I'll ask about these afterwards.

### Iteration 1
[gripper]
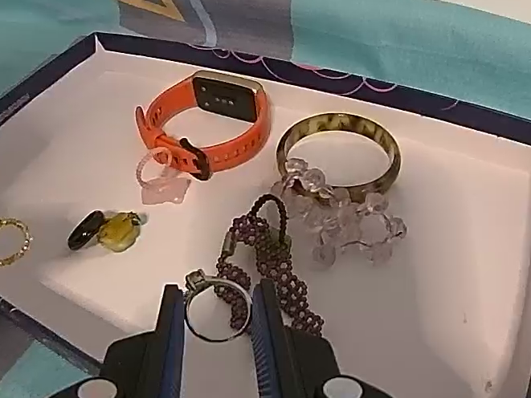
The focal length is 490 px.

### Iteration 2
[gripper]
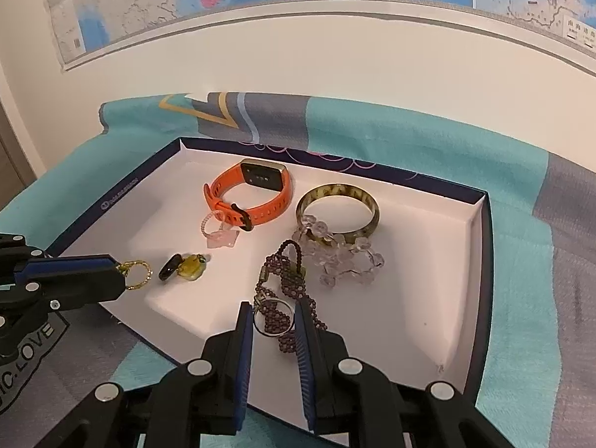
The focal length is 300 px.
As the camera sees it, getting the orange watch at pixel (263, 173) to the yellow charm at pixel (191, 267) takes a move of 0.046 metres left, 0.073 metres down and 0.053 metres back.
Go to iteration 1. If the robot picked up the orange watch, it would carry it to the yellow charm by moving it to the left in the frame.
